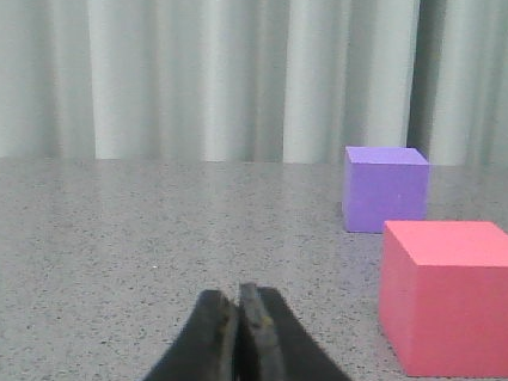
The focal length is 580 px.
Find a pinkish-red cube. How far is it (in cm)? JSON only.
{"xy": [459, 293], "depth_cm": 27.8}
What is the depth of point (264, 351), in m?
0.093
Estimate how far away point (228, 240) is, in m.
0.463
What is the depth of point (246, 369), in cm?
10.7
